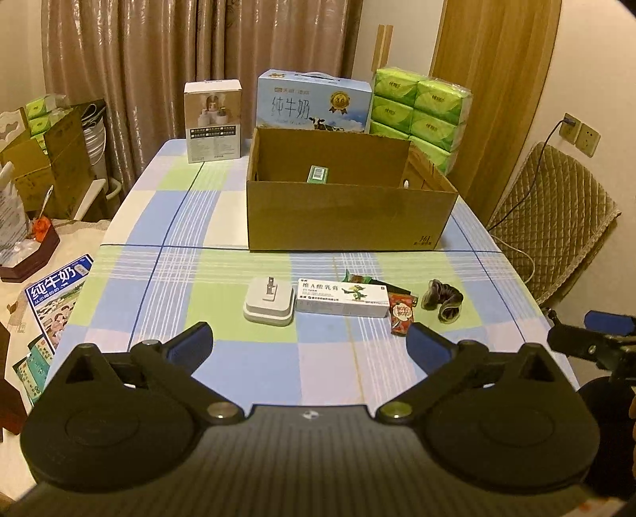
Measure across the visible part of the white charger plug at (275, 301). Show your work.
True size ≈ 6.2 cm
Endpoints: (245, 296), (293, 305)
Size in the image = √((293 − 245)² + (305 − 296)²) = 49 px
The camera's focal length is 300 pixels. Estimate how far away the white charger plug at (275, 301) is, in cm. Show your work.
Distance = focal length × true size / size in the image = 300 × 6.2 / 49 = 38.0 cm
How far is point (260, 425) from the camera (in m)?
0.055
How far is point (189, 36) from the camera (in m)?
1.076
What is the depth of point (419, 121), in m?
0.702
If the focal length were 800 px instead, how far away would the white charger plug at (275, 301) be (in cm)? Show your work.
Distance = focal length × true size / size in the image = 800 × 6.2 / 49 = 101.2 cm
